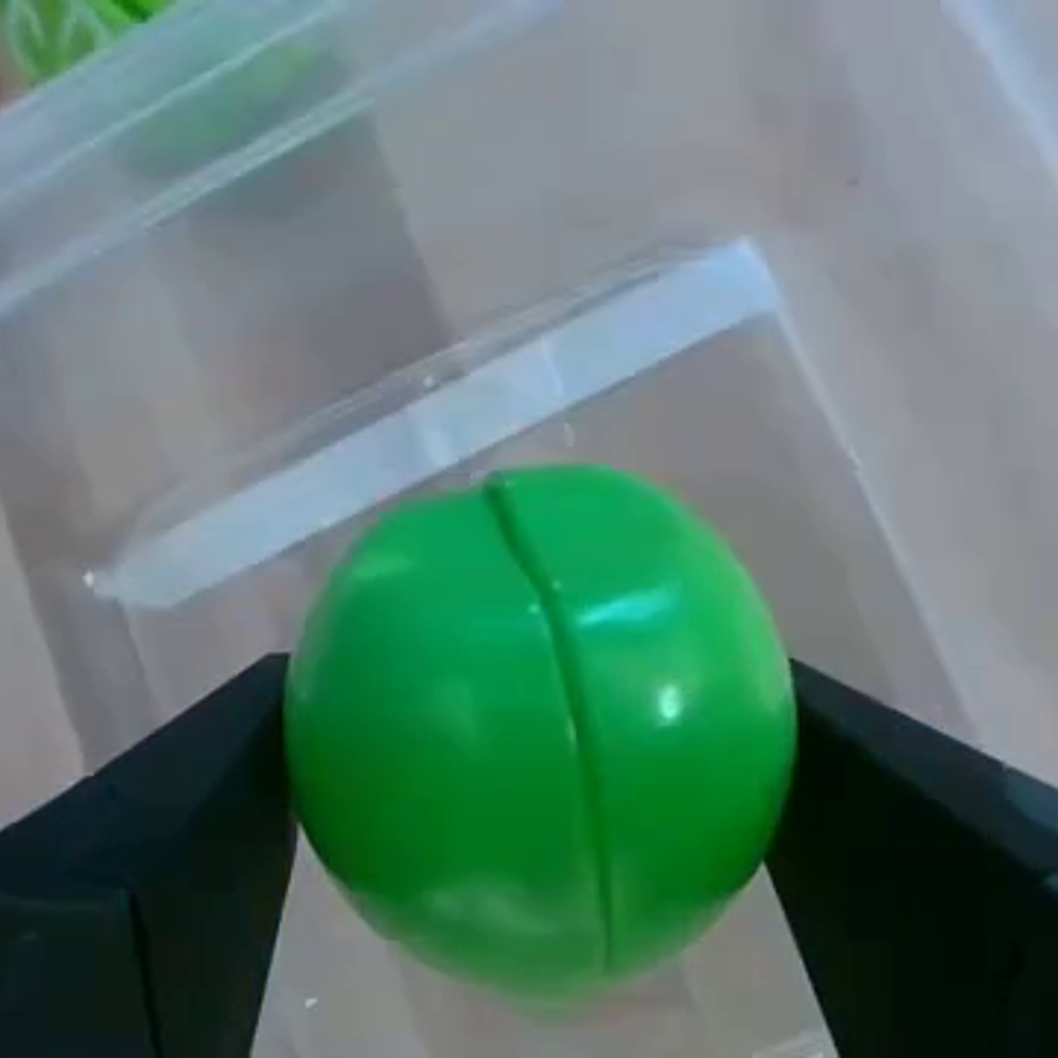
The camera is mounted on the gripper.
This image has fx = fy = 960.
the round bright green toy fruit, width
(A) 10 cm
(B) 5 cm
(B)
Can you tell how far the round bright green toy fruit is from the camera?
(A) 8 cm
(B) 4 cm
(C) 2 cm
(D) 15 cm
(A)
